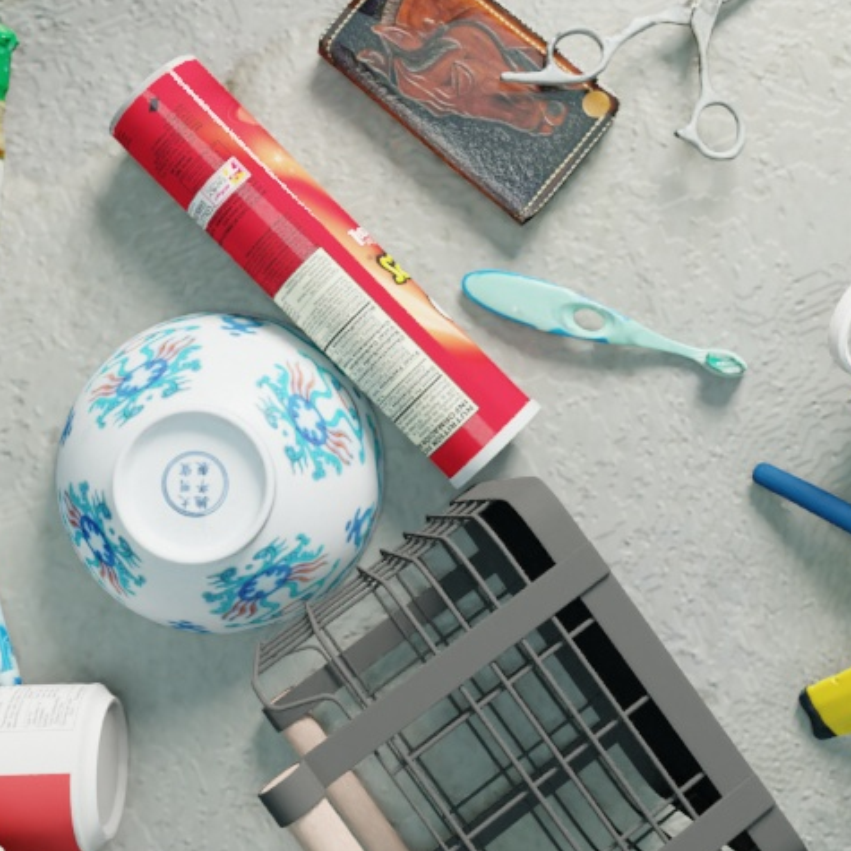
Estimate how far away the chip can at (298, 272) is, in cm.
71.3
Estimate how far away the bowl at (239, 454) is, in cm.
69.7
